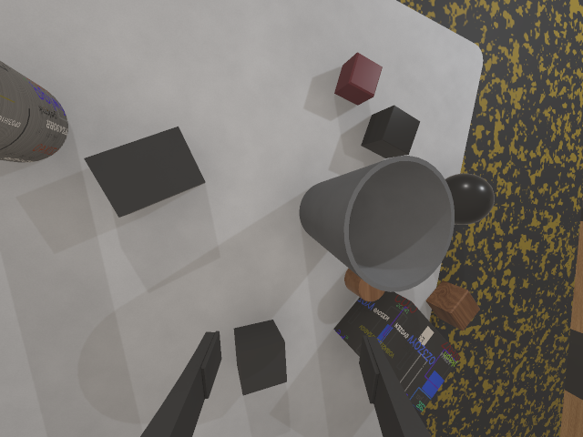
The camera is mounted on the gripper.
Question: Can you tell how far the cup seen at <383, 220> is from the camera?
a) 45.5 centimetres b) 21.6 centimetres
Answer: b

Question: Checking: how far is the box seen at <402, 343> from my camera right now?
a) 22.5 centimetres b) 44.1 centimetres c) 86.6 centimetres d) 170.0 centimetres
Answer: a

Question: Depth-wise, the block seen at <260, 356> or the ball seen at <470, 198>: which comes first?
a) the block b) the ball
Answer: a

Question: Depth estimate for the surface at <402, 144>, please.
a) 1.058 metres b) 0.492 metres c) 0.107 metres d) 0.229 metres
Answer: d

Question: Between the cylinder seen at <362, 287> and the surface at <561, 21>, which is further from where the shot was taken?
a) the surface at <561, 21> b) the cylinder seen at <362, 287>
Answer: a

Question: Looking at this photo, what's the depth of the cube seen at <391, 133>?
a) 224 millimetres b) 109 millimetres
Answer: a

